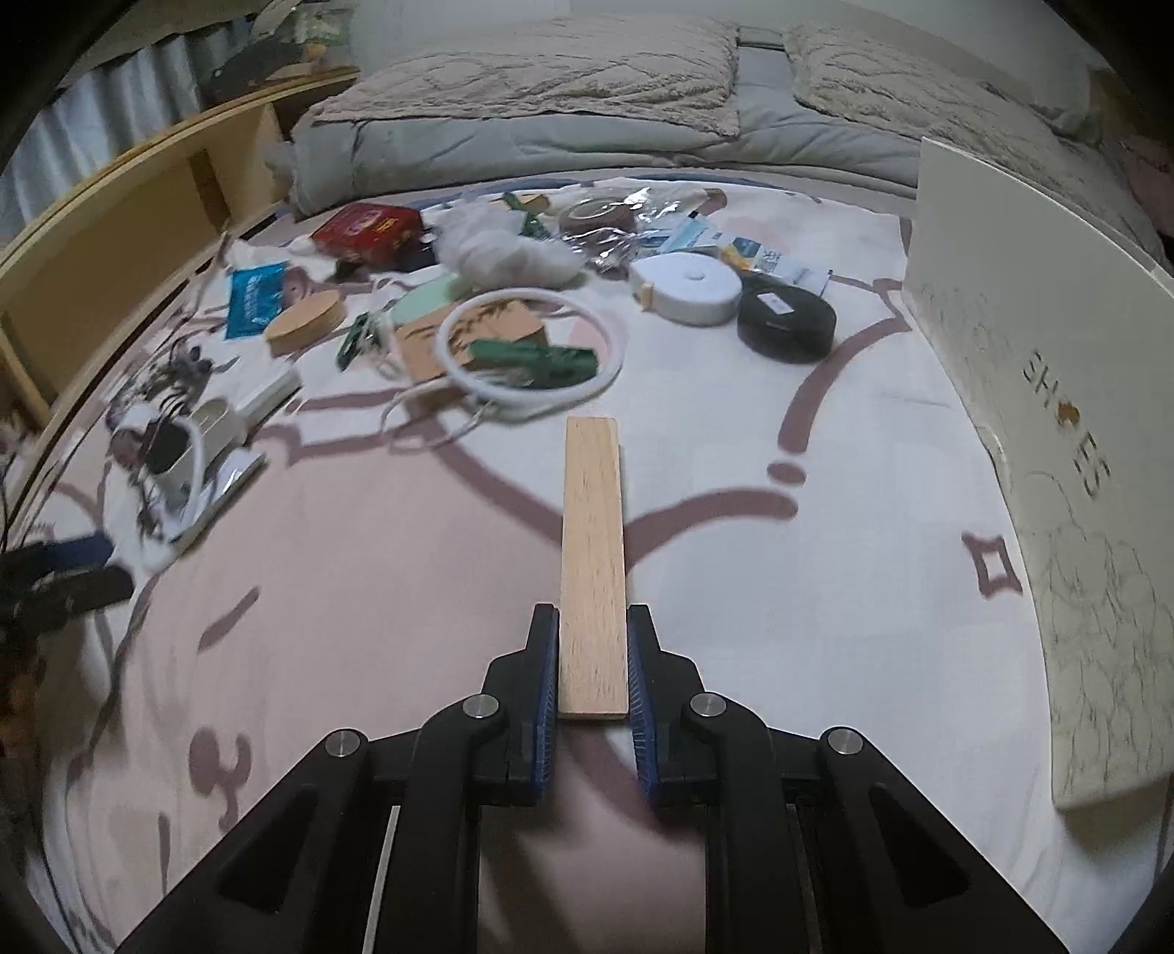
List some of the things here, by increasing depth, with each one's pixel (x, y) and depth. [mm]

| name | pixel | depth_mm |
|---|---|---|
| dark green plastic object | [544, 367] | 174 |
| black tape roll | [777, 320] | 181 |
| white cotton ball | [480, 241] | 194 |
| brown cardboard piece | [511, 320] | 194 |
| white tape measure | [696, 289] | 203 |
| round wooden disc | [306, 322] | 246 |
| red packet | [374, 235] | 273 |
| blue packet | [256, 294] | 274 |

